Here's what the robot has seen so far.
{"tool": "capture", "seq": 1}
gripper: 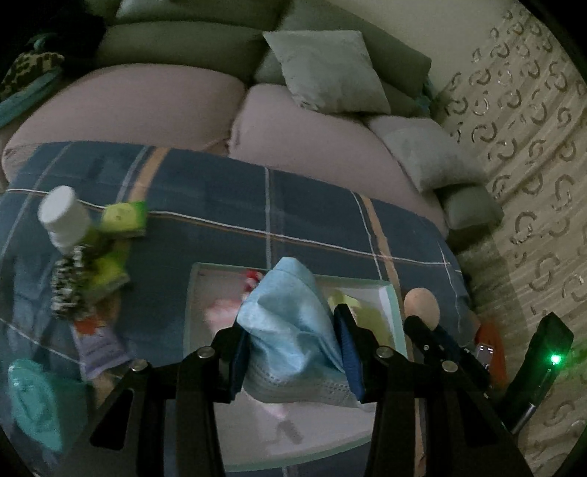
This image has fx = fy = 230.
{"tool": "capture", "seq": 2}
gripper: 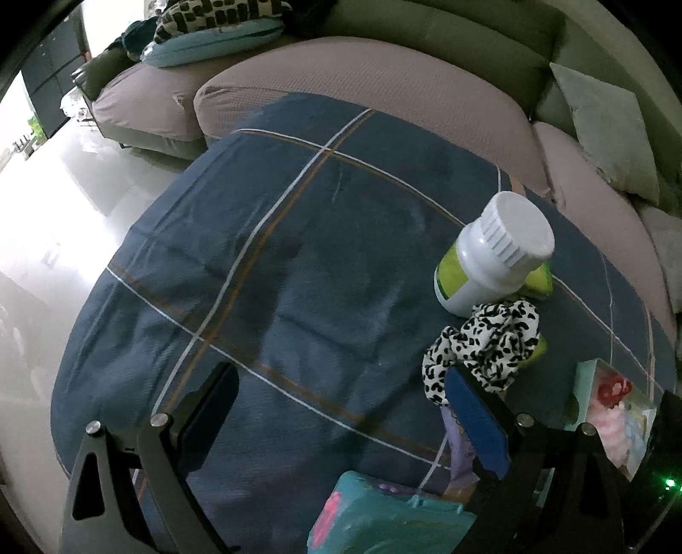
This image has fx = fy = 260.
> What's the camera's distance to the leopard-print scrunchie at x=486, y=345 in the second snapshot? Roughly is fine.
14 cm
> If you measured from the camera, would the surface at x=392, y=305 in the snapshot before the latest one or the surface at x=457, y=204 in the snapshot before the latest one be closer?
the surface at x=392, y=305 in the snapshot before the latest one
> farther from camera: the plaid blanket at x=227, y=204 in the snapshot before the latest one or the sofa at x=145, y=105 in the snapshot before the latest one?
the sofa
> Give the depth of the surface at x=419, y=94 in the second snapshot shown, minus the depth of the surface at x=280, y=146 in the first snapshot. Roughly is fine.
-14 cm
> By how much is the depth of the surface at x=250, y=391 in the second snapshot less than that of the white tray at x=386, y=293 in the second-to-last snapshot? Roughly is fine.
18 cm
